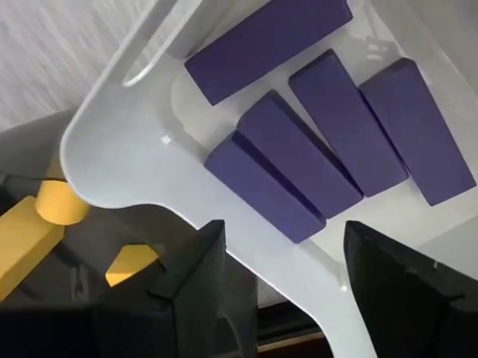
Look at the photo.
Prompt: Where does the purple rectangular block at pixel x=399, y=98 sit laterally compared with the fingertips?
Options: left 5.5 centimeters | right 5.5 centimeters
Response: right 5.5 centimeters

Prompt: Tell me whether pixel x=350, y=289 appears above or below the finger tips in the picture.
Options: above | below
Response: below

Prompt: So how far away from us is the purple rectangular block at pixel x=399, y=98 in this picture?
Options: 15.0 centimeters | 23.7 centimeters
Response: 15.0 centimeters

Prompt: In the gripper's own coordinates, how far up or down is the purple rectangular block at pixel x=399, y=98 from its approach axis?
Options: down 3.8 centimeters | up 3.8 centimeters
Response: up 3.8 centimeters

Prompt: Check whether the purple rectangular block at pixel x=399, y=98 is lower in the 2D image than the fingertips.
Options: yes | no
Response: no

